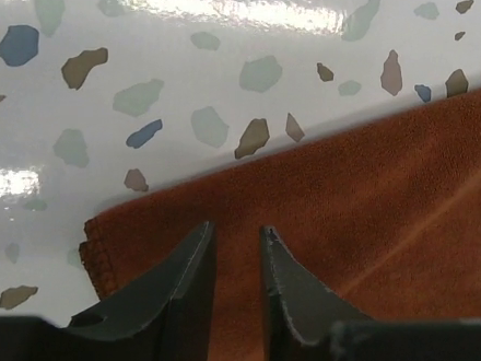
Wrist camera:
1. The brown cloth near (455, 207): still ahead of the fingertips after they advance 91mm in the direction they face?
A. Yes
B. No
B.
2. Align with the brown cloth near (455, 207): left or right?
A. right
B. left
A.
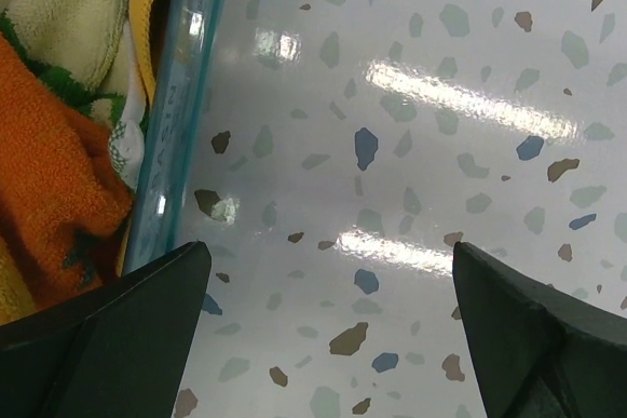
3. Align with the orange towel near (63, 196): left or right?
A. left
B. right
A.
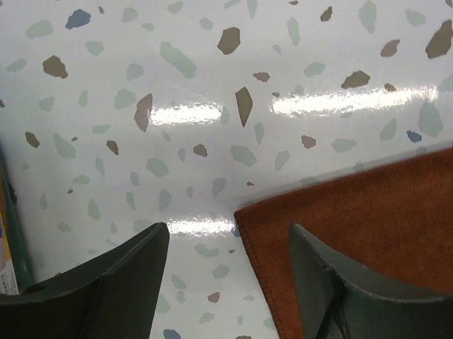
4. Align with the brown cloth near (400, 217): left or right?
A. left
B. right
B.
